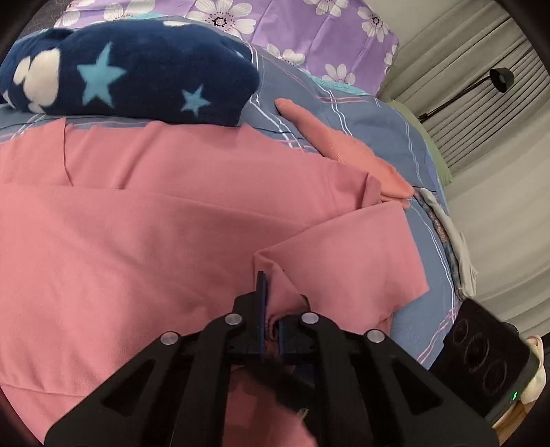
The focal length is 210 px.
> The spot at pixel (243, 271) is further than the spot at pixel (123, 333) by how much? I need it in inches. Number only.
2.1
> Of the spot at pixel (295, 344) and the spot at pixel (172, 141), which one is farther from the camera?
spot at pixel (172, 141)
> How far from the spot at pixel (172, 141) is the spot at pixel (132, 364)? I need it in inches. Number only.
5.8
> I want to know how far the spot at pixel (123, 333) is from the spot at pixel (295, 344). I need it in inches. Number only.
3.3
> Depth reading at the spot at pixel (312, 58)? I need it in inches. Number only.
26.0
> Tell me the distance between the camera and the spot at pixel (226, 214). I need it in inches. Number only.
5.6
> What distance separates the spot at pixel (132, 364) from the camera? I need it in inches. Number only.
1.9
